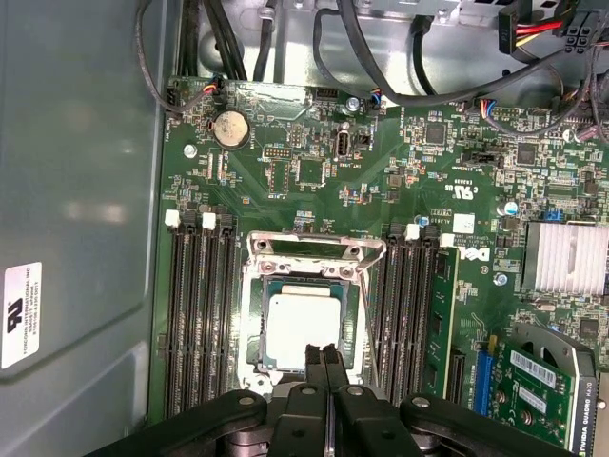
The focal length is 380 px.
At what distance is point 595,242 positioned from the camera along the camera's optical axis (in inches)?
9.02

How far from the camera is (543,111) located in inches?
9.19

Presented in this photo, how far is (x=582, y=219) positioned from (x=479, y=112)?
0.095 metres

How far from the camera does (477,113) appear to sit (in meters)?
0.231

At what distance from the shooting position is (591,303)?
23.9 cm

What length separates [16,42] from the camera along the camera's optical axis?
10.2 cm

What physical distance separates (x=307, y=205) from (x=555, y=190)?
157 millimetres

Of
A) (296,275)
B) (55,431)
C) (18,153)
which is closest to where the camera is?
(18,153)

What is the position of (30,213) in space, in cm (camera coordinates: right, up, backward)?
(-8.5, 0.7, -11.6)

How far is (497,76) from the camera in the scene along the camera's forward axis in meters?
0.245

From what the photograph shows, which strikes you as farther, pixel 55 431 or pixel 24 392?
pixel 55 431

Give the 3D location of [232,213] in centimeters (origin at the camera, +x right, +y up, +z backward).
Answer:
(-4.2, 1.3, -22.9)

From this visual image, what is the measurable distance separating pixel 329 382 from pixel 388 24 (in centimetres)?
22.4

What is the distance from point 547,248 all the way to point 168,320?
0.761 feet

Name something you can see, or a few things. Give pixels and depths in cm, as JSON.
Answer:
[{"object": "metal-framed socket", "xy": [314, 249], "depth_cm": 22.8}, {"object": "green motherboard", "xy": [286, 171], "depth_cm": 22.9}, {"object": "cpu", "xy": [303, 331], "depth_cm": 22.5}]

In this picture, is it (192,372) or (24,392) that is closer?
(24,392)

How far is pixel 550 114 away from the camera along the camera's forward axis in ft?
0.771

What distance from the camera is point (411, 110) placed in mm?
230
